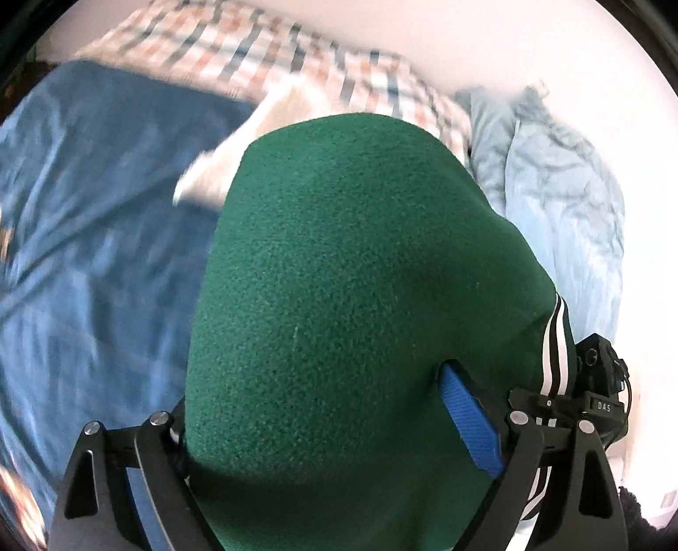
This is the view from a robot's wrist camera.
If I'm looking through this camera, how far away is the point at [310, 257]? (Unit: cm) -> 8.5
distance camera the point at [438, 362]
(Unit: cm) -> 10.7
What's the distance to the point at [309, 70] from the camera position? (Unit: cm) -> 51.7
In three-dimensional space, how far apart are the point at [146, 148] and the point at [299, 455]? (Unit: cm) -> 40.2
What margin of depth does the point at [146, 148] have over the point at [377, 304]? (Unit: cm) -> 18.4
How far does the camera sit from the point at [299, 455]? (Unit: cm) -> 6.9
